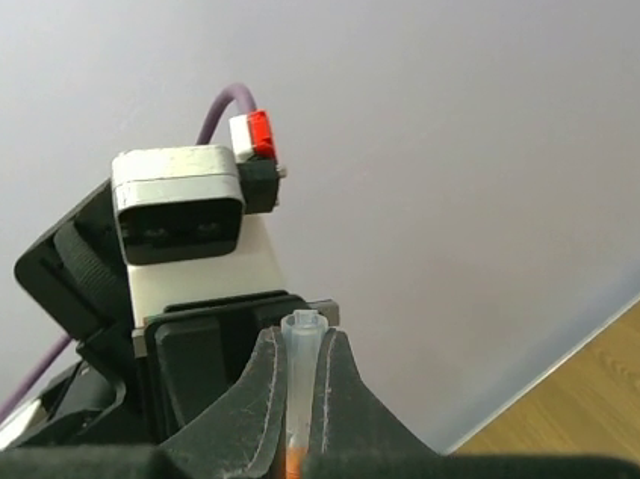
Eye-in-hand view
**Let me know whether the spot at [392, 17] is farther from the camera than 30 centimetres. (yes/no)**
Yes.

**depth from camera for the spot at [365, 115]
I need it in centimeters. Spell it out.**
Sixty-two centimetres.

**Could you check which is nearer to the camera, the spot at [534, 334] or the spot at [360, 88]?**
The spot at [360, 88].

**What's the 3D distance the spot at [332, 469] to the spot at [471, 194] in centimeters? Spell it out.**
Sixty-five centimetres.

